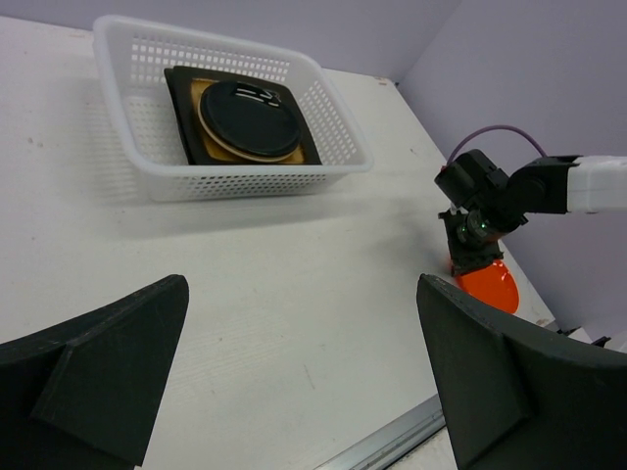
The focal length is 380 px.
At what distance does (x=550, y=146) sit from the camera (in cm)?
74.1

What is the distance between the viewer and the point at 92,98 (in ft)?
1.66

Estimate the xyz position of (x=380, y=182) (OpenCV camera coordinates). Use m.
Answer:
(0.118, -0.106, 0.704)

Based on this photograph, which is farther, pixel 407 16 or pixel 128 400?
pixel 407 16

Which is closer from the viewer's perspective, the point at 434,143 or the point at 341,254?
the point at 341,254

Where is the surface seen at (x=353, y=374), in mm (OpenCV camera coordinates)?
(46, 167, 475)

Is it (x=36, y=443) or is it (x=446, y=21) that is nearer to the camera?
(x=36, y=443)

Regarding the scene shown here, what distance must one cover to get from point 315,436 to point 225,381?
0.381 feet

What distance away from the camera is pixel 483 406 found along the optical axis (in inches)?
3.60

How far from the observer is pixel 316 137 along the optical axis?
0.64m

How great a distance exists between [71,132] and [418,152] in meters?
0.64

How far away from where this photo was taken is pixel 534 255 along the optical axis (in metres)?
0.80

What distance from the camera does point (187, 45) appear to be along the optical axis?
20.84 inches

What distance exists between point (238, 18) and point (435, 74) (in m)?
0.50

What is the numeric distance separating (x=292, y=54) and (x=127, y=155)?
0.36 meters

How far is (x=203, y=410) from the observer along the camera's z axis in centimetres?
37.8

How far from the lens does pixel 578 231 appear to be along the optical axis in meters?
0.72

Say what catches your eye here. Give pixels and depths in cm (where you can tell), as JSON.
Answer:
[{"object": "black round plate", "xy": [254, 116], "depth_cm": 53.2}, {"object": "plastic bin", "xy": [245, 181]}]
